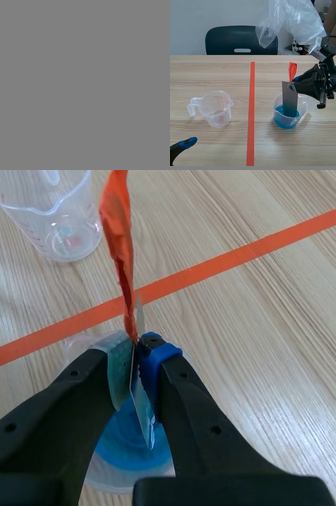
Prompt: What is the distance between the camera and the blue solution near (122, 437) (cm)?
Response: about 22.4 centimeters

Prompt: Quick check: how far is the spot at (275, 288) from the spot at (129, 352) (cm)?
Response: about 21.3 centimeters

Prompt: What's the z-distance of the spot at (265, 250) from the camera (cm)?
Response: about 29.8 centimeters

